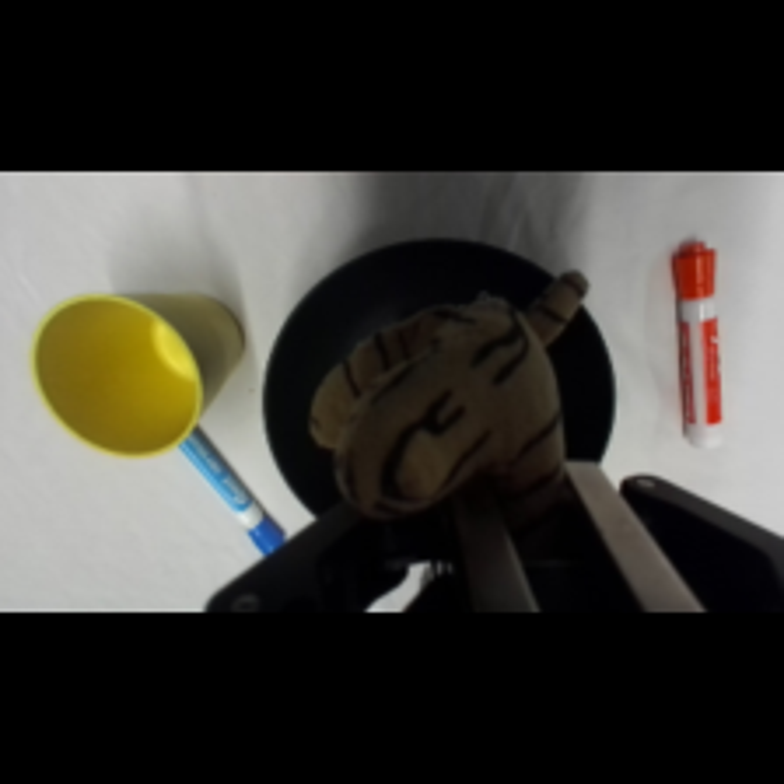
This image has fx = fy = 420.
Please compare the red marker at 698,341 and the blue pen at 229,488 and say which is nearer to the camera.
The red marker is nearer.
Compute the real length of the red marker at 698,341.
Around 12.4cm, longest side.
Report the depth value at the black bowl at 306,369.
Approximately 23.3cm.
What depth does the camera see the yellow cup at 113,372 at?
Around 23.6cm.
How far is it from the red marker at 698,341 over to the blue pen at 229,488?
The distance is about 30.5cm.
